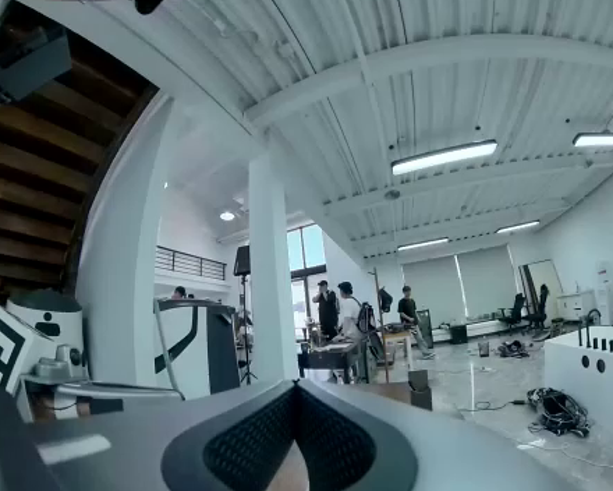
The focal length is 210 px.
### Please identify which of point [332, 140] and point [265, 336] is nearest the camera.
Point [265, 336].

### How far do you reckon point [120, 145] is from point [332, 140], in metres?
~2.05 metres.

### How far away from the viewer does point [120, 145] sit, in metres?
~1.49 metres.

### is point [454, 116] behind point [169, 331] depth-wise
True or false?
True.

